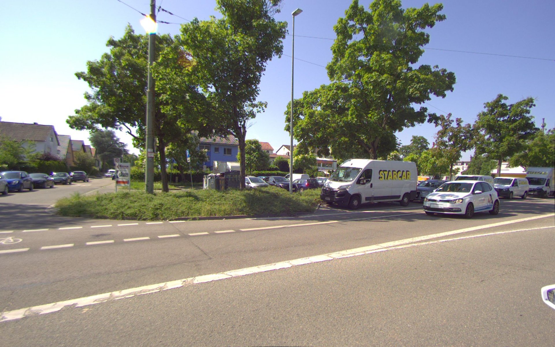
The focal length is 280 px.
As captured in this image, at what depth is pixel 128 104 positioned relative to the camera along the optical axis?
17.4 metres

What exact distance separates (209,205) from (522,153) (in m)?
40.9

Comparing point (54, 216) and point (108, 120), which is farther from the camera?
point (108, 120)

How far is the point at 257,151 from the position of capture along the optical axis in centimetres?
4089

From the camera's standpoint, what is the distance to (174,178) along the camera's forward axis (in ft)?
132

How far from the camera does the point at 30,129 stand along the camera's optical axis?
5465 centimetres

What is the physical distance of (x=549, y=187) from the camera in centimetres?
3043

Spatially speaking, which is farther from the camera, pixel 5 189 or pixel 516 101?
pixel 516 101

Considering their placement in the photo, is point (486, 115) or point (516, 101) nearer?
point (516, 101)

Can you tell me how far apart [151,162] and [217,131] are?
28.3 feet

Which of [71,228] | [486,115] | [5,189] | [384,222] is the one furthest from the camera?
[486,115]

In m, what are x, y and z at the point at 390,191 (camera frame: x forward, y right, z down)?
(15.46, 6.02, 0.84)

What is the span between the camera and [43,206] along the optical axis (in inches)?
483

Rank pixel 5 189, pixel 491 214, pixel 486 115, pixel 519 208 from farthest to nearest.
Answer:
pixel 486 115 > pixel 5 189 > pixel 519 208 > pixel 491 214

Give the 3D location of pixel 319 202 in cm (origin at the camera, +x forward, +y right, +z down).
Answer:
(1510, 210, 138)

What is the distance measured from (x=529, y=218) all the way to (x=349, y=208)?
6.61 metres

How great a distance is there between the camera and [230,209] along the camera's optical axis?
1071 centimetres

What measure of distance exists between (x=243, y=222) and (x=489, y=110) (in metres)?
34.1

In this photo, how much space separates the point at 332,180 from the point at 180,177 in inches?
1238

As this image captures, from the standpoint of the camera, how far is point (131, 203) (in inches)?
392

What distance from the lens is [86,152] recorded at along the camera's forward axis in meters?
71.6

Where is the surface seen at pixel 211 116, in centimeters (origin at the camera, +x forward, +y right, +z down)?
(1232, -297, -247)

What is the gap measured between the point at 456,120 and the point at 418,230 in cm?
2231
